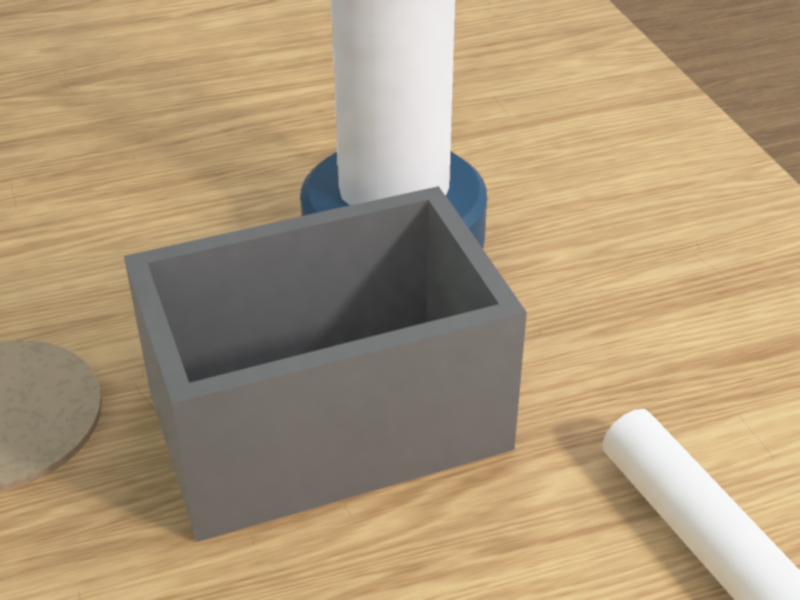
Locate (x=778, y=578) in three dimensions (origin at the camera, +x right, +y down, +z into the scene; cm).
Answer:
(13.6, 10.0, 43.0)

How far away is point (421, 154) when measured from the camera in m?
0.558

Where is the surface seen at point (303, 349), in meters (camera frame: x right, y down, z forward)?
(-0.044, 0.022, 0.544)

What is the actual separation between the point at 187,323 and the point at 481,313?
132 millimetres

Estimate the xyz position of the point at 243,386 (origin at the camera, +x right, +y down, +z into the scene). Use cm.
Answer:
(-5.6, 3.1, 43.1)

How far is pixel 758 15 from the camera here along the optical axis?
2.436 metres

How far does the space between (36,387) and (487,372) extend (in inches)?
8.11

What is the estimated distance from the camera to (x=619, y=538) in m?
0.475

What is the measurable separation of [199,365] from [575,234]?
214mm

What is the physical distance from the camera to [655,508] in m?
0.476

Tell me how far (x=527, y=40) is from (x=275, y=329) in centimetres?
34.2

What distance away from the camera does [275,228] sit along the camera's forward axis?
0.501m

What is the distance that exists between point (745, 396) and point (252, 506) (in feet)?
0.737

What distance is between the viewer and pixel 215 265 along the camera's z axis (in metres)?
0.497

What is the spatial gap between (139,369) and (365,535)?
5.60 inches

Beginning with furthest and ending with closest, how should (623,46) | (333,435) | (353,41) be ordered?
(623,46), (353,41), (333,435)

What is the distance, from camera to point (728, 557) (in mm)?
442

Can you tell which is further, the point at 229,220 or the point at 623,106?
the point at 623,106

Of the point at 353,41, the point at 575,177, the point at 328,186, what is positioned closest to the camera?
the point at 353,41

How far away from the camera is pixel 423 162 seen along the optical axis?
56.2 centimetres

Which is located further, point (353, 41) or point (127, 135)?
point (127, 135)

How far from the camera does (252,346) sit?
0.532m

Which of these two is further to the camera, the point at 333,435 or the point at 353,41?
the point at 353,41
